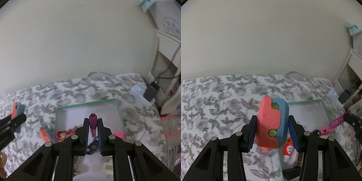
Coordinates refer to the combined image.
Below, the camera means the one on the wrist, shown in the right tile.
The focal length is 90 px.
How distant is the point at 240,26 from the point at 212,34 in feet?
0.503

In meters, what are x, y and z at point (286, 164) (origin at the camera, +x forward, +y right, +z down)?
(0.189, 0.046, 0.228)

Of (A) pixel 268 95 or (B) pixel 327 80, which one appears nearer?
(A) pixel 268 95

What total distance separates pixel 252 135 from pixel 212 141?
0.046m

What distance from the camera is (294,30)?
314mm

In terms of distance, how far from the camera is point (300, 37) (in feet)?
1.120

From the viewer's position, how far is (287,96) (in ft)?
1.212

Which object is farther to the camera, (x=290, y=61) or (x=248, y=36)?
(x=290, y=61)

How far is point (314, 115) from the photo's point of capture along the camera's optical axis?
0.310 m

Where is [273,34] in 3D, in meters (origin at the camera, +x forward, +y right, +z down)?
(0.332, 0.008, -0.257)

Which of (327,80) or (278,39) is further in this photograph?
(327,80)

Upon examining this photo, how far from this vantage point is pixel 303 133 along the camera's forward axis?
7.7 centimetres

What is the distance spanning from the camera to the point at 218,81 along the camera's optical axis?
400 millimetres

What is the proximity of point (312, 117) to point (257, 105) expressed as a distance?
0.746ft

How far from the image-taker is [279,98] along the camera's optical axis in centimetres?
12.1

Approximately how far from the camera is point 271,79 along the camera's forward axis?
0.434 m

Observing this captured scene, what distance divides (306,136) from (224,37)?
1.533ft
